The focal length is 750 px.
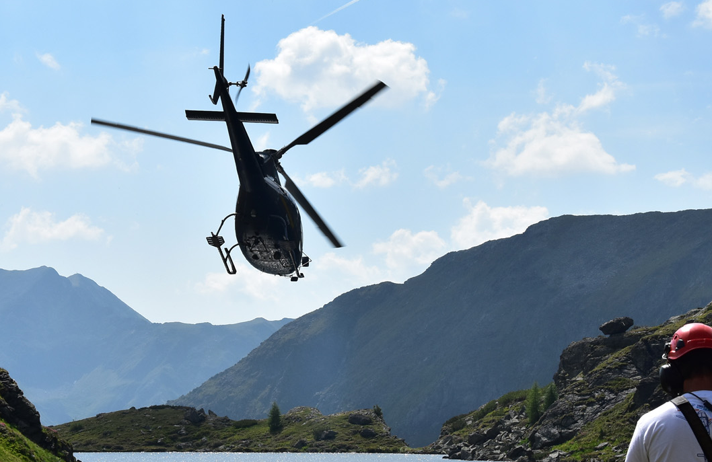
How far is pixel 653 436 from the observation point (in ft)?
21.6

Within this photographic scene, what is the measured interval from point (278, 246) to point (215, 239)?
2.82 m

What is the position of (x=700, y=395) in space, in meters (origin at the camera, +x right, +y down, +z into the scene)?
(3.11, 1.47, 6.58)

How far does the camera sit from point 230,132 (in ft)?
90.9

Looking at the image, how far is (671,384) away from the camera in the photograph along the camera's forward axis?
23.7ft

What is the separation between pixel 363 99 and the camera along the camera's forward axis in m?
26.9

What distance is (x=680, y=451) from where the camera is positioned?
634cm

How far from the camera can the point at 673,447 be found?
6.39 m

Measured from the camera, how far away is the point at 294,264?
27.9 metres

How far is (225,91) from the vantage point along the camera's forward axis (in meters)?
27.3

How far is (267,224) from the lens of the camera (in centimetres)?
2708

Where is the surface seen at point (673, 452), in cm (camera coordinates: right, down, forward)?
(277, 193, 638)

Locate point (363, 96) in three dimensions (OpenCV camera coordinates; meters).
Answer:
(0.28, -4.79, 26.84)
